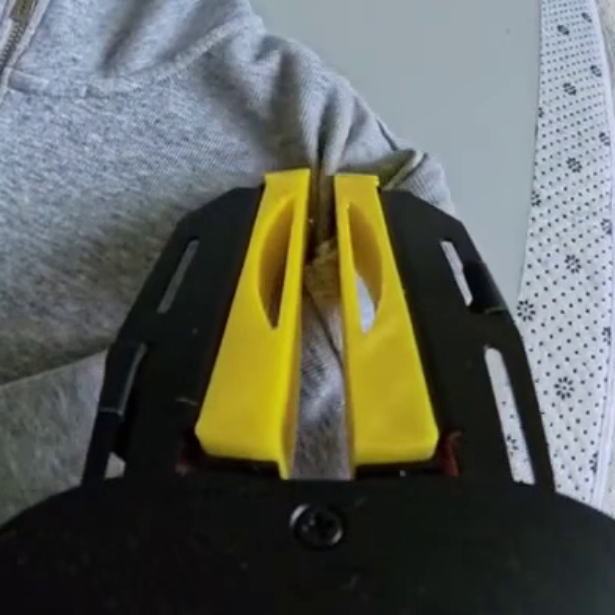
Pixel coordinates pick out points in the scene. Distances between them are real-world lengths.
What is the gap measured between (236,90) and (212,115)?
1.6cm

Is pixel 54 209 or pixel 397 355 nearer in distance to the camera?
pixel 397 355

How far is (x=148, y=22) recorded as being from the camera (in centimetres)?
18.1

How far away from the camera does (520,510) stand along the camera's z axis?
5.3 cm

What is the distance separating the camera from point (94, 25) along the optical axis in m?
0.18

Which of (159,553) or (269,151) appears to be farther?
(269,151)

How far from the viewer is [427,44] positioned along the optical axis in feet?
0.74

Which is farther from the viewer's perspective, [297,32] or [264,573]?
[297,32]

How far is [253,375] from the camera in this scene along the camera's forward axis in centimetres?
7.5

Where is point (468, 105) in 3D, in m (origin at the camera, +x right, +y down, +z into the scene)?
(0.091, -0.108, 0.218)

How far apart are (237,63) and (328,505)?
190 millimetres

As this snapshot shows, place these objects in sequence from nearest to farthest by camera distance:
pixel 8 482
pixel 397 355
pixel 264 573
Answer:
pixel 264 573, pixel 397 355, pixel 8 482

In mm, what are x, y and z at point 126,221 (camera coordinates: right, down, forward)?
(-76, -33, 174)

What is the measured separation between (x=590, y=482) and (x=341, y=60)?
251 mm

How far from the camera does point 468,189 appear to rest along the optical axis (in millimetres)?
206

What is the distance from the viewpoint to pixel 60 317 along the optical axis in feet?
0.53

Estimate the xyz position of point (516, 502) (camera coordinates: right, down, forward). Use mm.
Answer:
(27, 27, 54)

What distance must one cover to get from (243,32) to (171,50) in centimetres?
3.8

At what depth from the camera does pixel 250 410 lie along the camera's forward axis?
7.1cm

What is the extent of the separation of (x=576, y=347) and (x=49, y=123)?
0.28 m

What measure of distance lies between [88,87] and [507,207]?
22.0 centimetres

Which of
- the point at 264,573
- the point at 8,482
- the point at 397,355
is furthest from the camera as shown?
the point at 8,482

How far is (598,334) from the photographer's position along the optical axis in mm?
201
